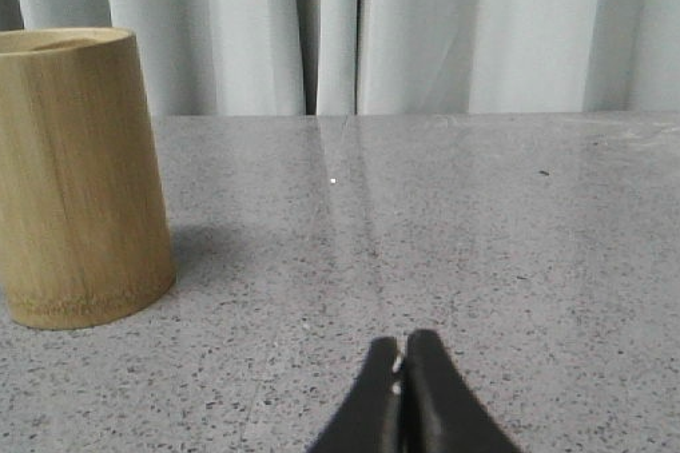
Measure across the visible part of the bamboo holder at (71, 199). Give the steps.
True size ≈ 14.7 cm
Opposite edges: (42, 30), (91, 324)
Apparent size = √((91 − 42)² + (324 − 30)²) = 298 px
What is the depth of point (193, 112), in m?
0.714
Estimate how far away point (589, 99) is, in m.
0.676
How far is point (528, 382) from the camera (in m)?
0.267
